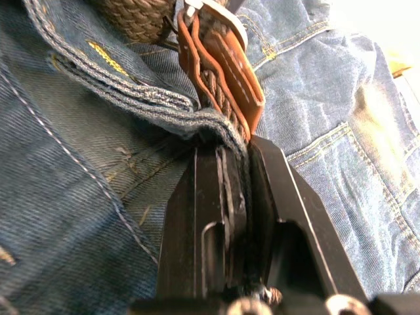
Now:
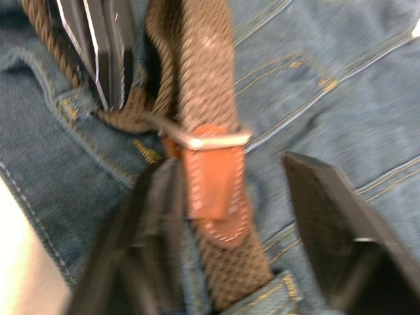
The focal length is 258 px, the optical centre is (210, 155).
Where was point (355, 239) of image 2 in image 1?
on the gripper
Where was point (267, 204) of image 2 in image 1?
hidden
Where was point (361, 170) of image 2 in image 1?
[300, 134]
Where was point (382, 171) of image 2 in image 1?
[314, 137]
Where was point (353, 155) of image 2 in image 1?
[293, 121]
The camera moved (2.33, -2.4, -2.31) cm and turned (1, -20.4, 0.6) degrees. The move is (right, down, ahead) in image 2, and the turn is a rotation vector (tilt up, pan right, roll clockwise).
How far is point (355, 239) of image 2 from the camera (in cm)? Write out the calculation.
Same point in image 1: it moves with the camera, so can't triangulate
Estimated depth ≈ 5.8 cm
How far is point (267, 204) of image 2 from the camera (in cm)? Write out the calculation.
Same point in image 1: hidden, so can't triangulate
Estimated depth ≈ 13.7 cm
